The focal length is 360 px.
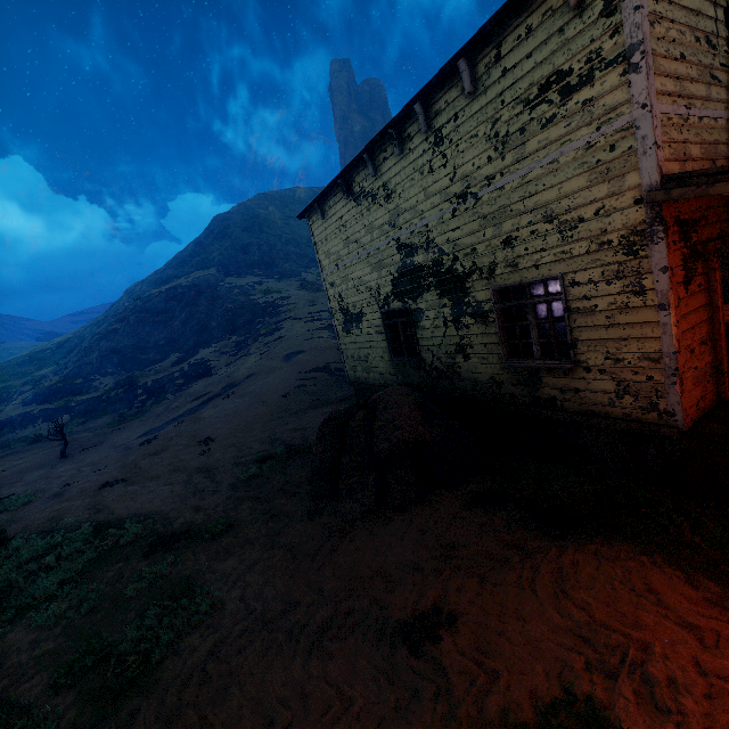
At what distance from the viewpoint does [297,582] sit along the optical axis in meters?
5.23

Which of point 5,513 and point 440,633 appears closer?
point 440,633

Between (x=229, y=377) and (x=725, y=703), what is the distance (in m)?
22.4

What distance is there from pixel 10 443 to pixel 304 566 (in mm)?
30812

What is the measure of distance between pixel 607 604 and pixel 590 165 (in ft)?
17.6

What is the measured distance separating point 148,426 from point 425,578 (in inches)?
716

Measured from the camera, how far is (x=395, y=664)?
3.73 meters

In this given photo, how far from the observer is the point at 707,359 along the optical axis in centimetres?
520

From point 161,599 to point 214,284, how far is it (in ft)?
118

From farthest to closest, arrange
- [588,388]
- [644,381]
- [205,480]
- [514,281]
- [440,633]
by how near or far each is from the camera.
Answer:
[205,480] → [514,281] → [588,388] → [644,381] → [440,633]

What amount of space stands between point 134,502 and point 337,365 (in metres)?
11.7

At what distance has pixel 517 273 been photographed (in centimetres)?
635

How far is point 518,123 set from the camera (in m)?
5.60

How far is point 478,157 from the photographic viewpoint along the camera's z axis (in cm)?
636

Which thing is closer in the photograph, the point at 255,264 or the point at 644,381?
the point at 644,381

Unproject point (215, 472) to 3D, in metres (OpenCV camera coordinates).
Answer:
(-4.29, 3.11, 10.53)

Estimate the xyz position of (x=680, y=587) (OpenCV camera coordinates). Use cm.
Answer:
(330, 233, 381)

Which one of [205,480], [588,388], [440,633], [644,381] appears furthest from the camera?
[205,480]

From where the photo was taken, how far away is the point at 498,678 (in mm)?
3369

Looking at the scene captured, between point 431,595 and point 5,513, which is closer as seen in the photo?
point 431,595

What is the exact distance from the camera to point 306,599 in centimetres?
486

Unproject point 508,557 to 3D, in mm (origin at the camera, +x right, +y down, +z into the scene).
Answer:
(1884, 2524, 4766)

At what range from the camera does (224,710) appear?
369 cm
